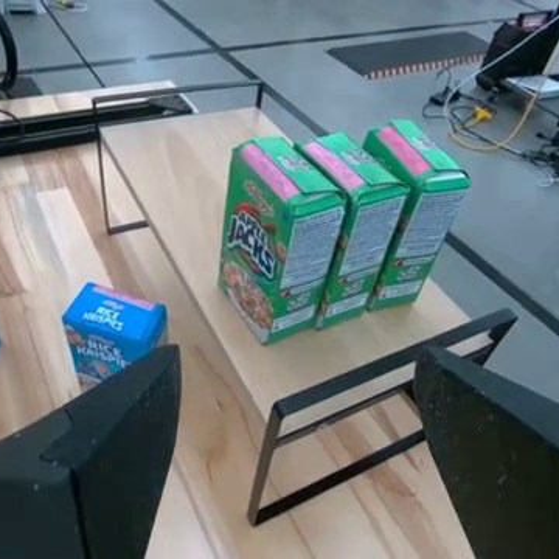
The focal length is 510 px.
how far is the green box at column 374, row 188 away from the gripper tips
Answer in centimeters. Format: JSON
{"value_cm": 21.7}
